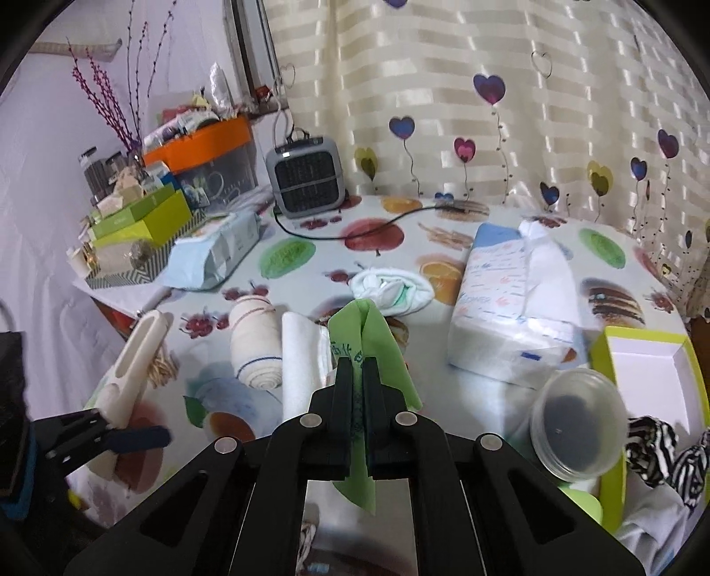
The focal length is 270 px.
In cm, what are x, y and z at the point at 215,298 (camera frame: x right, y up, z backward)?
(-17.8, -0.1, -32.2)

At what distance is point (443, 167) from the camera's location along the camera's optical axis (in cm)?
44.6

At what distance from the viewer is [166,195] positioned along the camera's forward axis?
47.0cm

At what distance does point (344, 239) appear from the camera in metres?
0.378

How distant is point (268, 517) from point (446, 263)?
0.998 ft

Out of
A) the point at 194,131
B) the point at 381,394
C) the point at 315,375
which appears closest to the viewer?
the point at 381,394

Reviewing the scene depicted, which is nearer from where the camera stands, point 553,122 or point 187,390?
point 187,390

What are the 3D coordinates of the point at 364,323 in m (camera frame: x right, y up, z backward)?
(0.005, -0.013, -0.131)

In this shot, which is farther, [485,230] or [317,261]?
[317,261]

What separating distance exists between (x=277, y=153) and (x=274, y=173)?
35 millimetres

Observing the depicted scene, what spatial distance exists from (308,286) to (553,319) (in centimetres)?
24.8

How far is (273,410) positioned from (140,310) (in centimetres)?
32.7

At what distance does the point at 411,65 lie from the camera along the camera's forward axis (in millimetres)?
336

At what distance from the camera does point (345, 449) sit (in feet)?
0.228

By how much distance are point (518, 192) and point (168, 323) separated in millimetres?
651

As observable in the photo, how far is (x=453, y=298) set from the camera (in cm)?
26.1

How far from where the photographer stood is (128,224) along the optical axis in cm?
39.5

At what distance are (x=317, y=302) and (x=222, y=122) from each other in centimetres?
50.8

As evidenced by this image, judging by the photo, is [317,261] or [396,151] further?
[396,151]

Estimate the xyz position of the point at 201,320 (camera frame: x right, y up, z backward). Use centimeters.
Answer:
(-18.3, -2.8, -29.4)

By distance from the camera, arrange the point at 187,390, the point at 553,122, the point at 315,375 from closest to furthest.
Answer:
1. the point at 315,375
2. the point at 187,390
3. the point at 553,122

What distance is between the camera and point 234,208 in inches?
22.90

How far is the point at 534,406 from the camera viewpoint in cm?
12.2
